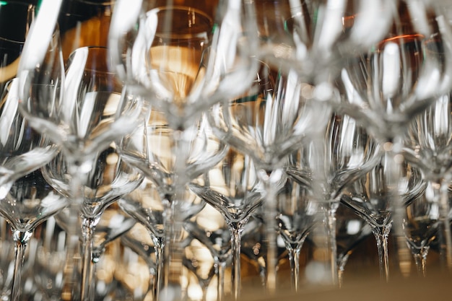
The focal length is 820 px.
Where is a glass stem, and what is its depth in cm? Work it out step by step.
Location: (271, 224)
Edges: (269, 172), (271, 293)
Span in pixels = √((271 − 269)² + (293 − 172)²) = 121 px
Real span ≈ 7.8 cm
Distance from the camera = focal length × real span ÷ span in pixels = 820 × 7.8 ÷ 121 = 52.9 cm
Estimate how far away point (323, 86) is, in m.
0.535
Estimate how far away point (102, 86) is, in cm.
59.2
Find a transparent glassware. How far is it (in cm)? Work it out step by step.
Location: (72, 99)
Edges: (42, 4), (74, 290)
Span in pixels = √((74 − 42)² + (290 − 4)²) = 288 px
Real span ≈ 20.1 cm
Distance from the camera = focal length × real span ÷ span in pixels = 820 × 20.1 ÷ 288 = 57.2 cm
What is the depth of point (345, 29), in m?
0.523
